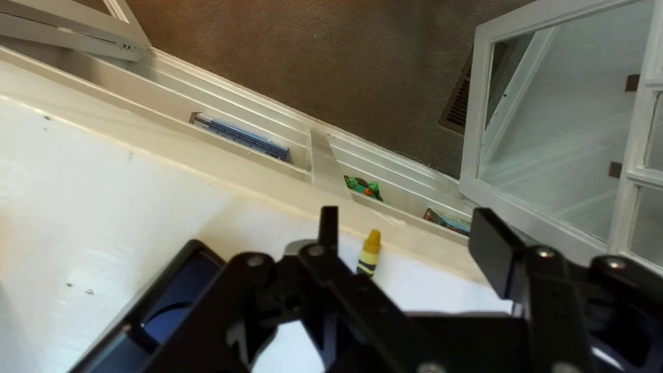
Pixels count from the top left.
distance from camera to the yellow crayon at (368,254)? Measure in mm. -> 173 millimetres.
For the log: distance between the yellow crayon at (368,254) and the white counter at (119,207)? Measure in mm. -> 112 millimetres.
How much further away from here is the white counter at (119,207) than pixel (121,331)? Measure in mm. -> 58 millimetres.
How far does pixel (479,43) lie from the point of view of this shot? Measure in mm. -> 1089 millimetres.
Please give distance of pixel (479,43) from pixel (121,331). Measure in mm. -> 1182 millimetres.
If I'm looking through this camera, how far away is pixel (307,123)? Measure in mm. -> 1157 millimetres.
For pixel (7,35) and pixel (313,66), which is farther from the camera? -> Pixel (313,66).
